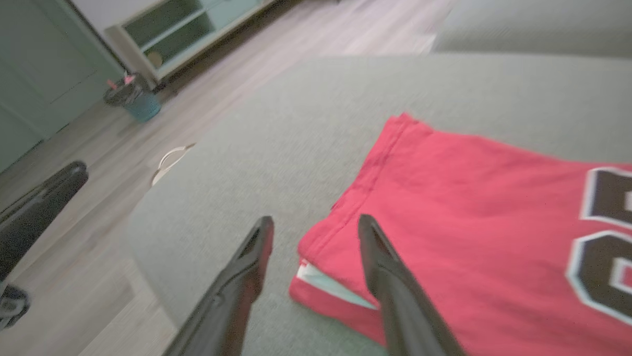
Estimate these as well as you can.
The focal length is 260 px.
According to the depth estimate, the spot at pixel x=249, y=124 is 0.428 metres from the camera.
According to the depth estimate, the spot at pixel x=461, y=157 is 0.192 metres from the camera.
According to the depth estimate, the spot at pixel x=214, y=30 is 1.999 metres from the camera.
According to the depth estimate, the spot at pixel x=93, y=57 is 2.795 metres from the camera.
